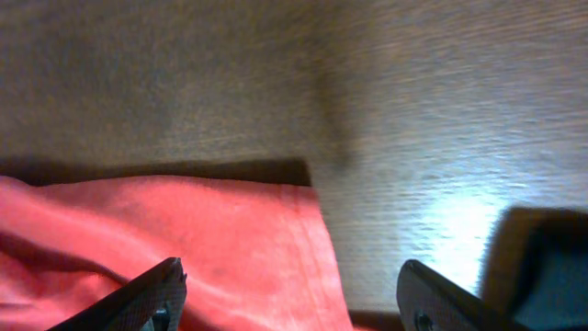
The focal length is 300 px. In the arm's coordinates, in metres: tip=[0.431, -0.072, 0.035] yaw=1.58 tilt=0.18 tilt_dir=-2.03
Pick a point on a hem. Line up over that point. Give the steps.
Hem: pixel (303, 248)
Going straight down, the gripper lands at: (306, 210)
Error right in the picture ≈ -0.001 m
Error up in the picture ≈ -0.021 m
Picture right, in the arm's axes = (cos(yaw), sin(yaw)) = (cos(1.58), sin(1.58)) = (-0.009, 1.000)
Picture up, in the arm's axes = (-sin(yaw), cos(yaw)) = (-1.000, -0.009)
Move = error right · picture right + error up · picture up = -0.001 · (-0.009, 1.000) + (-0.021) · (-1.000, -0.009) = (0.021, -0.001) m
Goal = tip + move = (0.431, -0.072) + (0.021, -0.001) = (0.452, -0.073) m
Distance to move = √(0.021² + (-0.001)²) = 0.021 m
Lined up before the move (within 0.02 m)? 0.021 ≥ 0.02, so no
